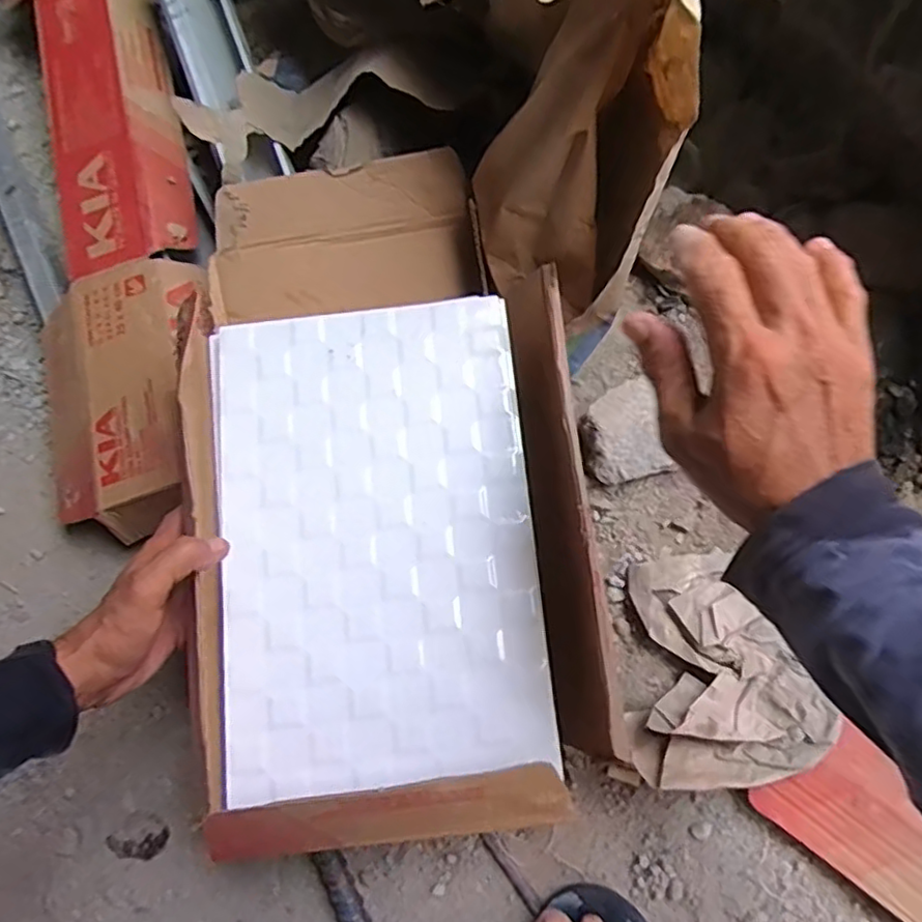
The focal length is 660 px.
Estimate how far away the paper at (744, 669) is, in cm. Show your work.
Endpoints: (718, 548), (718, 790)
True size ≈ 18.7 cm
Apparent size = 790 - 548 = 242 px
Depth = focal length · true size / apparent size = 660 · 18.7 / 242 = 51.0 cm
